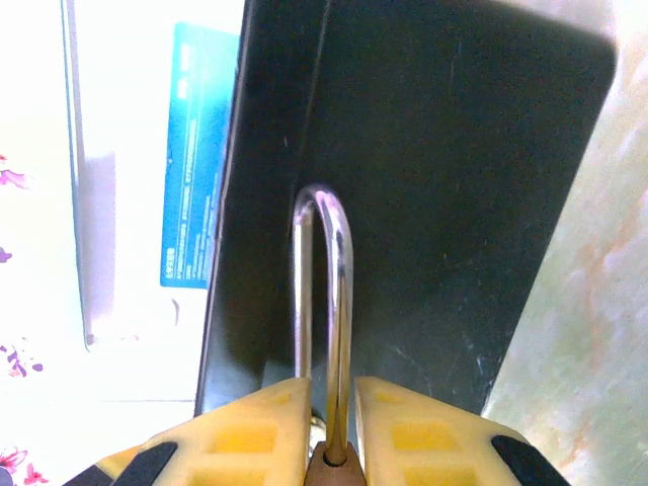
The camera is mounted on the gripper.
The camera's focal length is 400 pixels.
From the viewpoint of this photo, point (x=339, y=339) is 3 inches away.
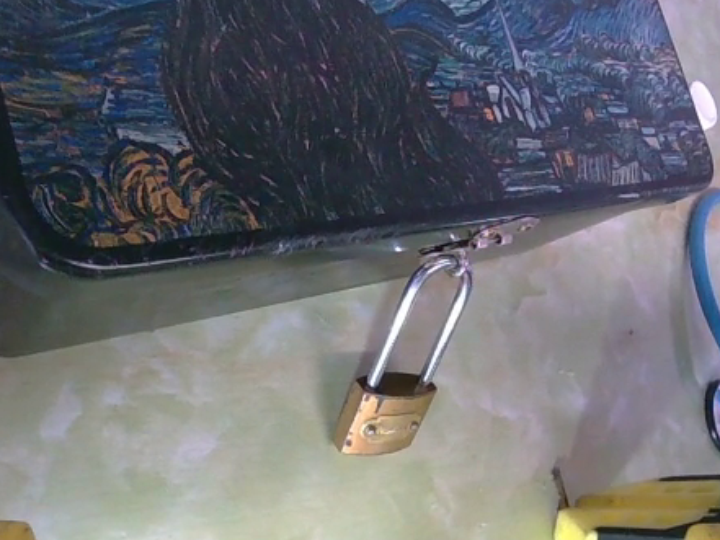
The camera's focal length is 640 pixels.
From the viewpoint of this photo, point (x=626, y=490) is 10 inches away.
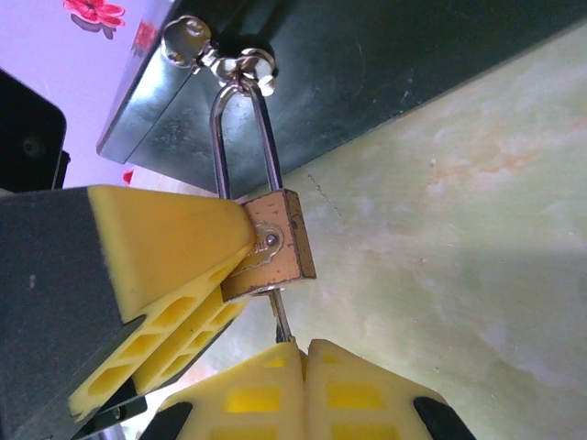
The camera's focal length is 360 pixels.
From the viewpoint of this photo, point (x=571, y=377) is 3 inches away.
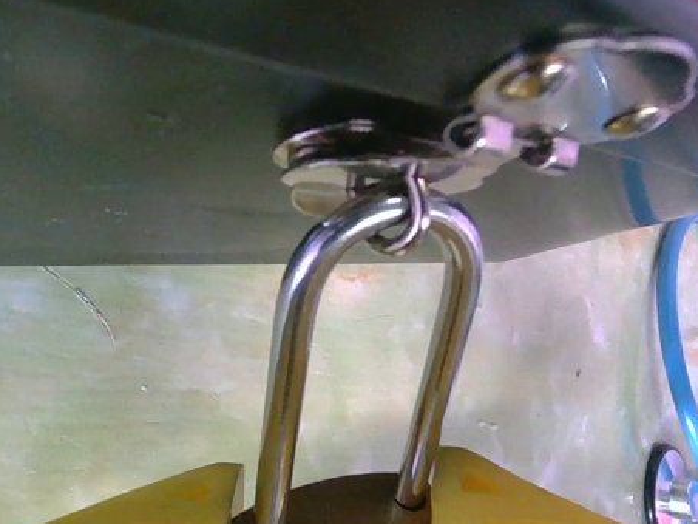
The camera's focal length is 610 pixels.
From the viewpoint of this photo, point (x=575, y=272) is 10 inches away.
